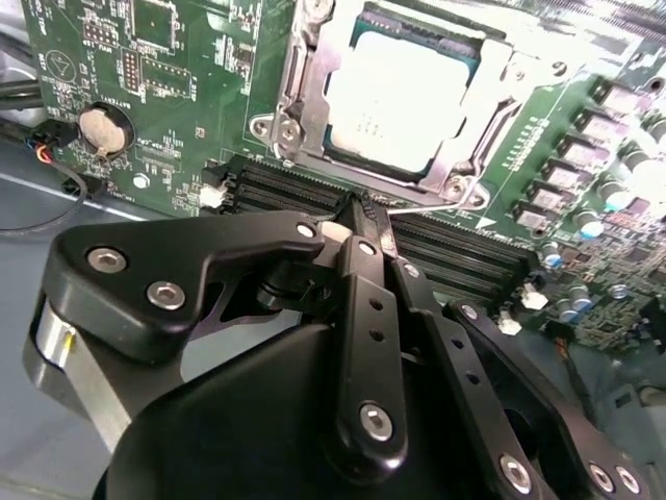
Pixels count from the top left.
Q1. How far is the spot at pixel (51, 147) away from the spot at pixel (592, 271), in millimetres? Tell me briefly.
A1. approx 247 mm

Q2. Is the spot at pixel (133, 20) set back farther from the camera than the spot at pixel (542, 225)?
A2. No

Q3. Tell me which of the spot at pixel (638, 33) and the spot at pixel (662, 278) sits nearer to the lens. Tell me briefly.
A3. The spot at pixel (638, 33) is closer to the camera.

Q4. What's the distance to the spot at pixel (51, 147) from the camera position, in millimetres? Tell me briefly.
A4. That's 176 mm.

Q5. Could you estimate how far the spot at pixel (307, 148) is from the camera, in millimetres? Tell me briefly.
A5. It's roughly 164 mm from the lens.

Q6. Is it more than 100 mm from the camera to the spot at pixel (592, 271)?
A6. Yes

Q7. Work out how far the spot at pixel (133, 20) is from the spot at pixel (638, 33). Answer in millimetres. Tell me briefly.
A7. Roughly 171 mm.

